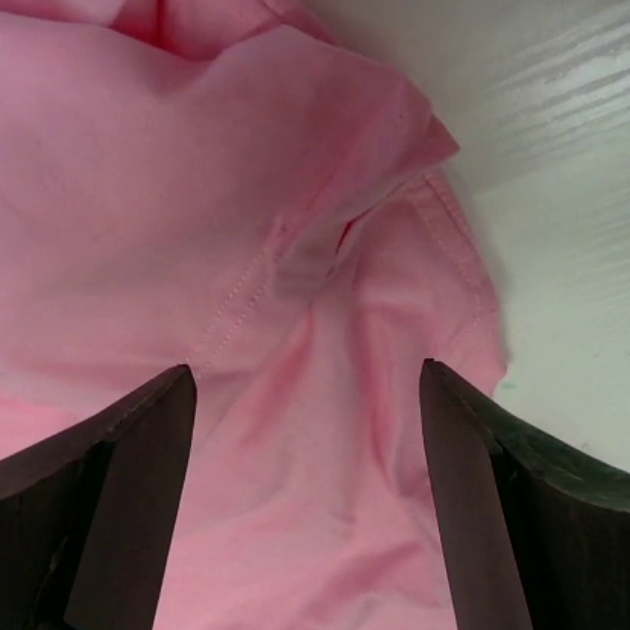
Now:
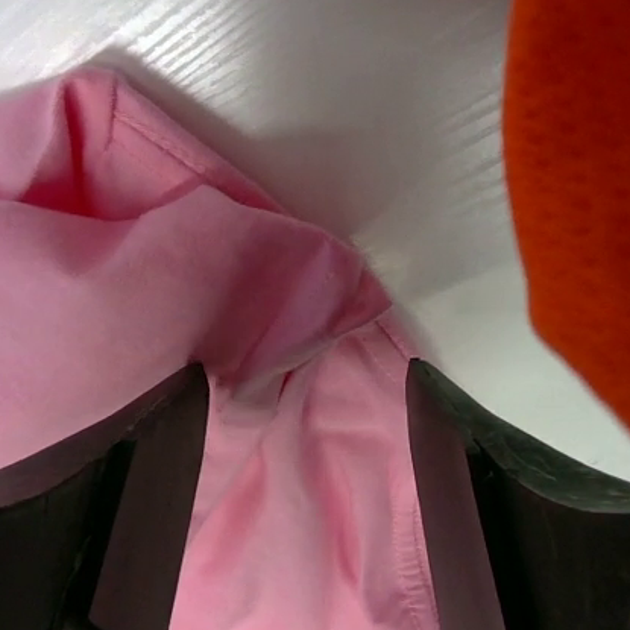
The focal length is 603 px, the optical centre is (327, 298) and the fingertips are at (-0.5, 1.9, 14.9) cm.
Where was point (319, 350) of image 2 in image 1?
[383, 197]
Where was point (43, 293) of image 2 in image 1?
[126, 118]
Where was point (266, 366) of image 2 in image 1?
[331, 210]
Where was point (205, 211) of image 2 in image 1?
[287, 45]
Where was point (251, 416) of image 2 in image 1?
[308, 269]
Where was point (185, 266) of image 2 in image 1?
[265, 99]
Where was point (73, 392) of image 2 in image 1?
[145, 225]
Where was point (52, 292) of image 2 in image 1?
[135, 116]
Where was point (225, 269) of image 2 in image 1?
[302, 105]
